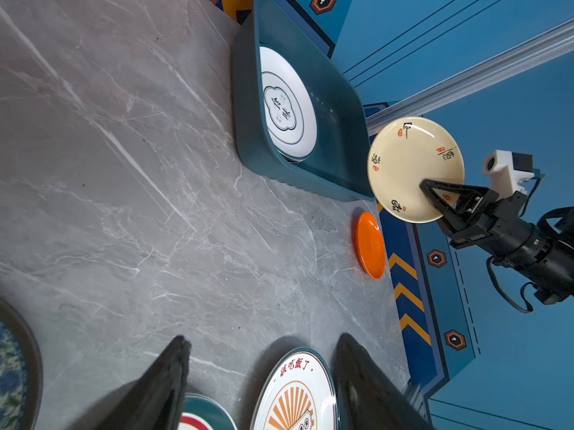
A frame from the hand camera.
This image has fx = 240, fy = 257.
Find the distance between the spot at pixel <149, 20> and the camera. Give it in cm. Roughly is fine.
About 26 cm from the camera.
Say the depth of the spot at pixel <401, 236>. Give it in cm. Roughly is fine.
The spot at pixel <401, 236> sits about 77 cm away.
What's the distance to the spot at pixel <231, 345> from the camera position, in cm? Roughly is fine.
27 cm or so.
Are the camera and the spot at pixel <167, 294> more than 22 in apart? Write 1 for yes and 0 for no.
0
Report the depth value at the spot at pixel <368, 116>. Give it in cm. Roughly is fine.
Looks like 80 cm.
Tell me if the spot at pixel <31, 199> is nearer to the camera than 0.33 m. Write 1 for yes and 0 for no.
1
